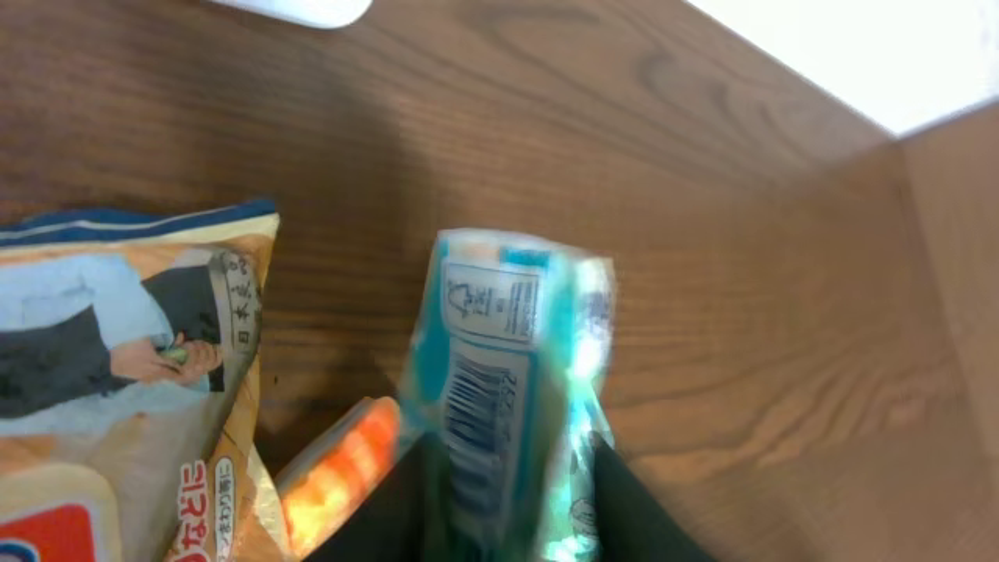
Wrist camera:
With respect to the snack bag at (136, 484), the green packet at (501, 383) is positioned to the right in the frame.
The vertical direction in the picture that takes the snack bag at (136, 484) to the green packet at (501, 383) is up.
